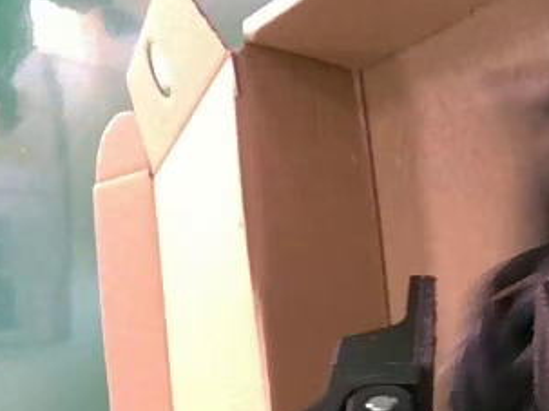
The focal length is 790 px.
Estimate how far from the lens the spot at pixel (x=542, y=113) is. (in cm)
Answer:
23.7 centimeters or so.
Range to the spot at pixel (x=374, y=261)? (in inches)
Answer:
11.3 inches, roughly.
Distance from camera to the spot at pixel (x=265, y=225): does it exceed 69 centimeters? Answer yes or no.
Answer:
No
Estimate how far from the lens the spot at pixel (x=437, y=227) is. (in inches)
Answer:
It's 10.7 inches away.
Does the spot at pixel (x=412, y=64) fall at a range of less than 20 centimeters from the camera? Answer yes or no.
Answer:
No
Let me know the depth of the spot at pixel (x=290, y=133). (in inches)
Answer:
About 11.4 inches.
